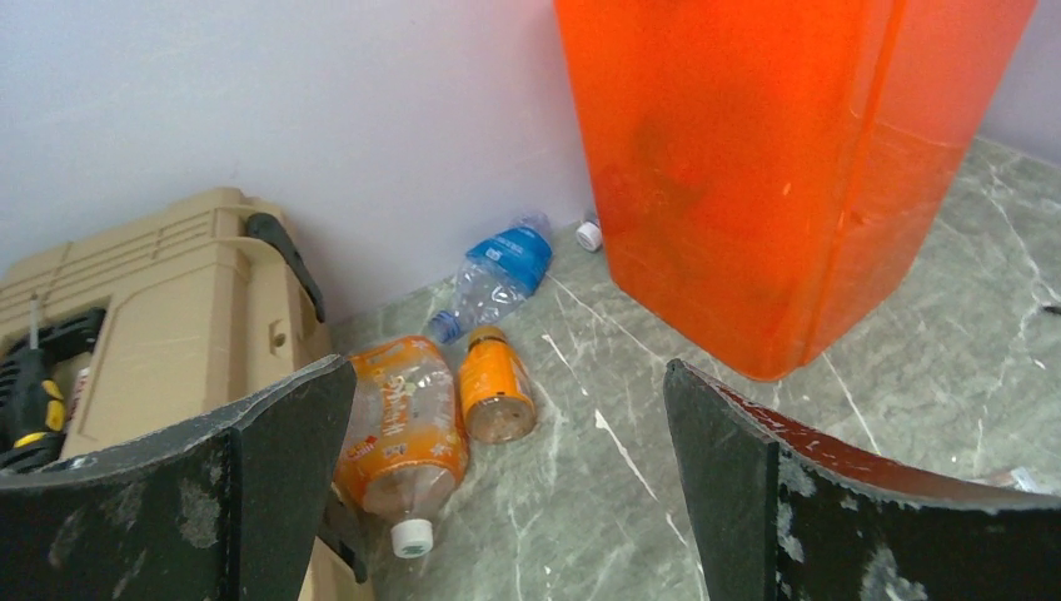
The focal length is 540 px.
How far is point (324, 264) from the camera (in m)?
0.617
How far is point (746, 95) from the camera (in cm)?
31.6
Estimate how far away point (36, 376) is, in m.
0.338
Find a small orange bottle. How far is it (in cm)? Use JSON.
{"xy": [494, 390], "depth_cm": 46.4}
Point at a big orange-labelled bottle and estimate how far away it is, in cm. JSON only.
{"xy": [402, 432], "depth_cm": 43.9}
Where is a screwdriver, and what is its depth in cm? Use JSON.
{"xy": [31, 402], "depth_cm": 32.3}
